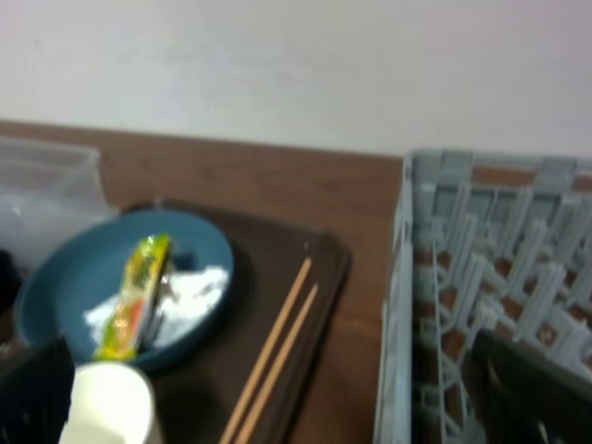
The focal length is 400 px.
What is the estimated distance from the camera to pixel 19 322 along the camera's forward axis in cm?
32.5

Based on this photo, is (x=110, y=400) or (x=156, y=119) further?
(x=156, y=119)

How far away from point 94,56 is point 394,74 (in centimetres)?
50.4

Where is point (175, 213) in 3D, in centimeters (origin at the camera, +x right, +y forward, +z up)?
(-13.6, 44.2, 0.9)

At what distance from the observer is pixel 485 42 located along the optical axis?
502 millimetres

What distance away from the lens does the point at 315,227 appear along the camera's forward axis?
0.478 metres

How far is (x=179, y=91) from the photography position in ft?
2.166

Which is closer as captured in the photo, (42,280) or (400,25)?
(42,280)

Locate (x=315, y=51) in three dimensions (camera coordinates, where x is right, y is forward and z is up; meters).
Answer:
(0.026, 0.563, 0.240)

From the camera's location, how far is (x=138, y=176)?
607mm

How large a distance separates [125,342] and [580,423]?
338 millimetres

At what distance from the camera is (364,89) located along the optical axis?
0.574m

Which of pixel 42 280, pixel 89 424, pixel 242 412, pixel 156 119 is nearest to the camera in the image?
pixel 89 424

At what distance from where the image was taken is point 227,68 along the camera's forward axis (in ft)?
2.008

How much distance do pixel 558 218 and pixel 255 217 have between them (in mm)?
324

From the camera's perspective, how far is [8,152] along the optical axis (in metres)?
0.509

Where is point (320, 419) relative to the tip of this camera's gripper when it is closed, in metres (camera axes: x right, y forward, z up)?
(0.026, 0.213, -0.117)

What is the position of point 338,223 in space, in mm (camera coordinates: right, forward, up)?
(51, 500, -2)

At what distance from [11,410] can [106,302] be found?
355mm

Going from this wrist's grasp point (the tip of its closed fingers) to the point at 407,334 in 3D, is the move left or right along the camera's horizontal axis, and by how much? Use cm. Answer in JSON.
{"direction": "right", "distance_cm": 7.7}

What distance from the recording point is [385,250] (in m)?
0.459

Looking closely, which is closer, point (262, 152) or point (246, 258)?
point (246, 258)

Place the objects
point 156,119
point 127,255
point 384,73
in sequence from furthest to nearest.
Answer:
point 156,119 > point 384,73 > point 127,255

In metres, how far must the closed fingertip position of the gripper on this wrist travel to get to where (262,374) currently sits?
0.259

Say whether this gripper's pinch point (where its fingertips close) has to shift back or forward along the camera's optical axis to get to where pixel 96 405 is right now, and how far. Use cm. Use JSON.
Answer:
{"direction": "forward", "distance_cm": 13.5}

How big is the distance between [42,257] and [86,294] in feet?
0.213

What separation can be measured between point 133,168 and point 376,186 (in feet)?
1.250
